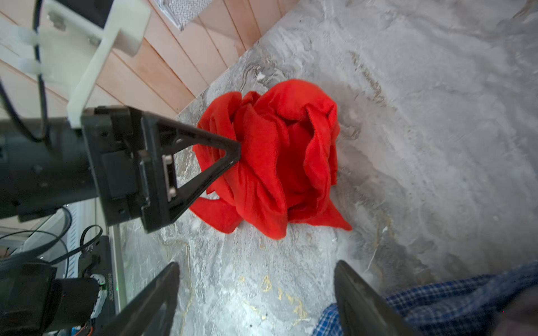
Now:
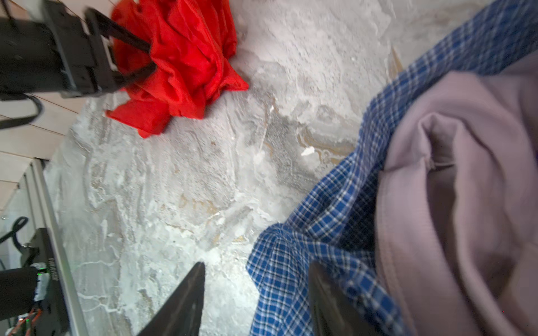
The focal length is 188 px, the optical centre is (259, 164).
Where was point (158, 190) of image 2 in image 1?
[238, 257]
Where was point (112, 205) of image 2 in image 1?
[184, 248]
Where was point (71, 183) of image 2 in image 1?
hidden
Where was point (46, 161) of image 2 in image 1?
hidden
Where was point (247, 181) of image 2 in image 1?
hidden
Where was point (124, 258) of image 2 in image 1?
[190, 314]
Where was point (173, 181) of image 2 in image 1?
[257, 256]
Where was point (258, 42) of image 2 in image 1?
[373, 148]
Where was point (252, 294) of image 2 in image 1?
out of view
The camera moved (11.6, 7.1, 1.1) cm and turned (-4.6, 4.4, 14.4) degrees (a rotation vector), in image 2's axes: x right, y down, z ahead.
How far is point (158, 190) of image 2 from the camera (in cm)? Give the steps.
Match in image 1: (238, 257)
Lens distortion: small, but non-square pixels can throw off triangulation
Estimated depth ≈ 25.3 cm
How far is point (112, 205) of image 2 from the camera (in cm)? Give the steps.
Match in image 1: (184, 248)
Lens distortion: small
Without the rotation = (184, 248) rotated by (4.6, -4.4, -14.4) degrees = (192, 250)
Parallax in x = 192 − 112 = 80 px
Pixels from centre = 192 − 259 = -67 px
Depth = (focal length × move right − pixels from centre × move ahead) ÷ parallax = (188 × 11.6 − (-67) × 1.1) ÷ 80 = (2180.8 − (-73.7)) ÷ 80 = 2254.5 ÷ 80 = 28.2 cm
